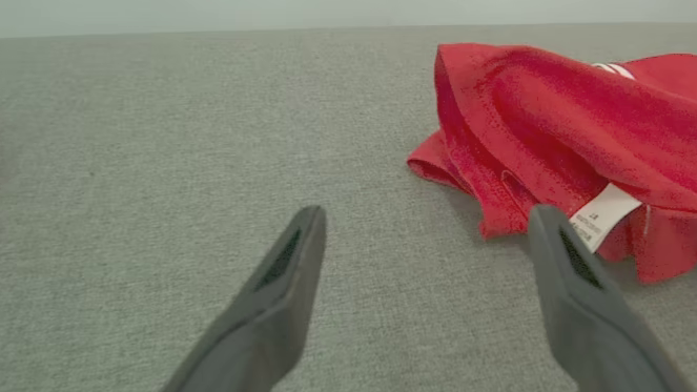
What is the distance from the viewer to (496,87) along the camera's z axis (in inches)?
8.84

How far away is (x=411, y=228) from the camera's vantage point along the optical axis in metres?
0.24

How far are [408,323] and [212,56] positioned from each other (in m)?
0.25

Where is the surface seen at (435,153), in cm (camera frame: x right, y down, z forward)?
(4.4, -2.1, 25.5)

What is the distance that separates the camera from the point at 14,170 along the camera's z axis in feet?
0.89

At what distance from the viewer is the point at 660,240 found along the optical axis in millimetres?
199

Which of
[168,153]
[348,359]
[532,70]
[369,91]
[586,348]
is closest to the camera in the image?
[586,348]

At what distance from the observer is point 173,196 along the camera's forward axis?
25.7cm

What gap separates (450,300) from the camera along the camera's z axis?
214 mm

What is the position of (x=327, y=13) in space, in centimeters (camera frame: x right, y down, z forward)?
(-2.3, -20.4, 57.1)

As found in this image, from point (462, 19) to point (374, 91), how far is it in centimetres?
32.5

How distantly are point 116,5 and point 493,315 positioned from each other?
0.50 m

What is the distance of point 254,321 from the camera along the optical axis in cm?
8.2

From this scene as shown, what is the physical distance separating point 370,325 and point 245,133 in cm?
13.7

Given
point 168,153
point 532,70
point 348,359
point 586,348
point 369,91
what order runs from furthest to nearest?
point 369,91 > point 168,153 > point 532,70 > point 348,359 > point 586,348

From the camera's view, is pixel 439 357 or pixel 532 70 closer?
pixel 439 357

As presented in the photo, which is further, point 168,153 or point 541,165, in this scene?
point 168,153

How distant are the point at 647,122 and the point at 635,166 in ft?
0.09

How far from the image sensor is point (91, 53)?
1.230 ft

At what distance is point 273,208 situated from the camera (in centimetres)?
25.0

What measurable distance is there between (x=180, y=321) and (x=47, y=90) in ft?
0.67

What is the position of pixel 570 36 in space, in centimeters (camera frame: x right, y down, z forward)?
(19.6, -14.2, 43.0)

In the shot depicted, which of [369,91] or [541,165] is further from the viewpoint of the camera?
[369,91]
